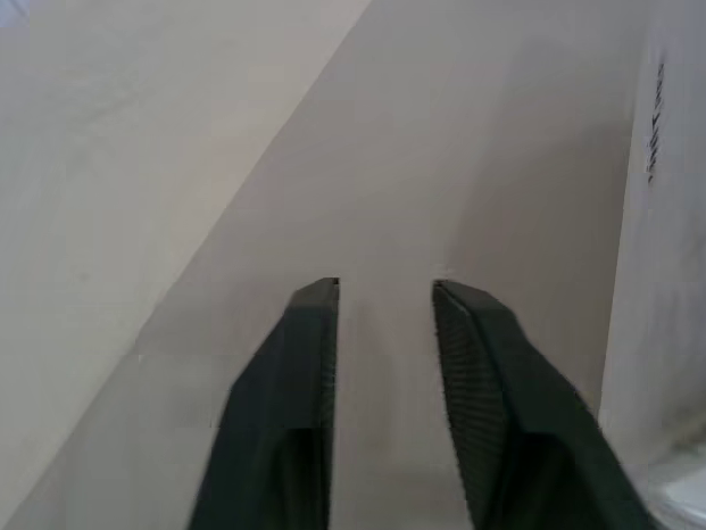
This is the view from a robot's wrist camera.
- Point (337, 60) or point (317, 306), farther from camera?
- point (337, 60)
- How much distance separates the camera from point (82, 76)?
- ~34.8 cm
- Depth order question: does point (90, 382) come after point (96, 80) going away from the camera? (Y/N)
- N
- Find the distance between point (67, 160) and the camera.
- ~29.2 cm
